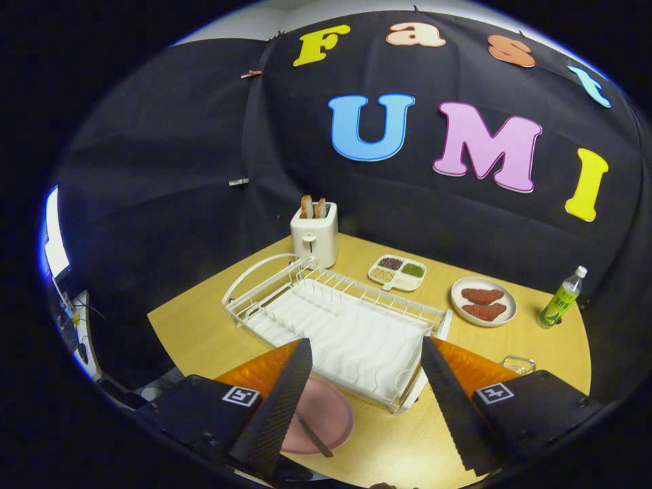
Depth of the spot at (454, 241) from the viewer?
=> 68.6cm
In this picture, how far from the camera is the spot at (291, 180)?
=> 94.1cm
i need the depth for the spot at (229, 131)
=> 79.7cm
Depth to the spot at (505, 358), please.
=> 29.3cm
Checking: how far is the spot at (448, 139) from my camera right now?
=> 55.5cm
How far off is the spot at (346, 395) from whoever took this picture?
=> 28.3cm
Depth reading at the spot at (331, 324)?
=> 43.9cm
